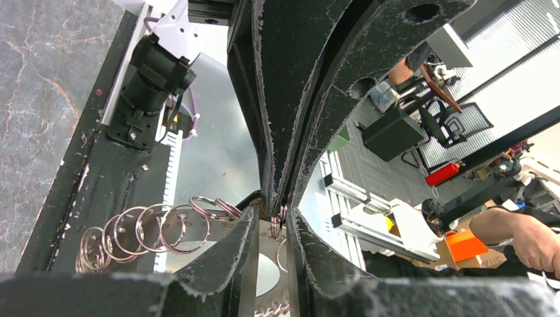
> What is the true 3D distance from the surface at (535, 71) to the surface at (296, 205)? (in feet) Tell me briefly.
I'd say 15.3 ft.
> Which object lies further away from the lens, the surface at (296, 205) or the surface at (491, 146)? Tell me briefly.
The surface at (491, 146) is further away.
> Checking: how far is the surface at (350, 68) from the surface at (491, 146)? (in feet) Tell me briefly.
Roughly 14.1 ft in a straight line.
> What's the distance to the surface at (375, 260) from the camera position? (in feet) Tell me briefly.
About 2.8 ft from the camera.
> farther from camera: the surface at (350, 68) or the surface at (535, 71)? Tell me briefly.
The surface at (535, 71) is the more distant one.
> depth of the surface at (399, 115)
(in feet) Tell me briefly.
Roughly 10.2 ft from the viewpoint.
